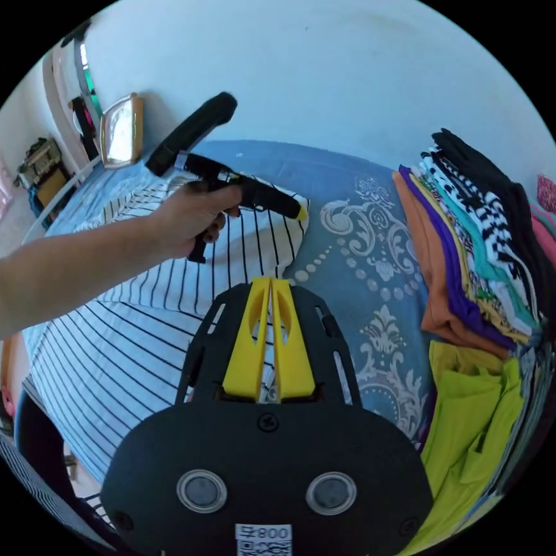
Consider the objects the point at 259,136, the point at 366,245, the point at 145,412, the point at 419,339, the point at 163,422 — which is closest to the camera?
the point at 163,422

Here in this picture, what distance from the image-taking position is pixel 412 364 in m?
0.262

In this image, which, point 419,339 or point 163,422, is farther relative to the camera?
point 419,339

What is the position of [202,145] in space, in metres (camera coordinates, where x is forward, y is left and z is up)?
(0.713, 0.366, 0.663)

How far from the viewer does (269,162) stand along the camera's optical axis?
0.583 m

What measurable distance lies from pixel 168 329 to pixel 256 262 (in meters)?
0.220

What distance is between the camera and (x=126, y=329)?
11.54 inches

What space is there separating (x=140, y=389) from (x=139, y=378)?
0.070 ft

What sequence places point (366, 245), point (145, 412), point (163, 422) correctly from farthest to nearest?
point (366, 245), point (145, 412), point (163, 422)

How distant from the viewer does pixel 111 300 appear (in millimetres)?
326

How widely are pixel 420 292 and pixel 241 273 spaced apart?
404mm

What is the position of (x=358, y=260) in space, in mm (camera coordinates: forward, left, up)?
(379, -179, 41)

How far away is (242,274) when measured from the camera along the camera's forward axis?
0.353m

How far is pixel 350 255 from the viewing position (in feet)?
1.261

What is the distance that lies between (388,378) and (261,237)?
383 millimetres

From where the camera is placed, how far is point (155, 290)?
0.338 meters

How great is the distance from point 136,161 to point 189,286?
3.418ft

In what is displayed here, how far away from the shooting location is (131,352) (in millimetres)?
269

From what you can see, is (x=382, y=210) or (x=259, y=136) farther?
(x=259, y=136)

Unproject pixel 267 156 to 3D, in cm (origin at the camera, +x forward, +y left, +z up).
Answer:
(60.8, 3.5, 46.8)

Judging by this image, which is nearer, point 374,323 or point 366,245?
point 374,323

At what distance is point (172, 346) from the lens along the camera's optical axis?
28.1 cm

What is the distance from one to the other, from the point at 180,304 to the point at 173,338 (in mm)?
67
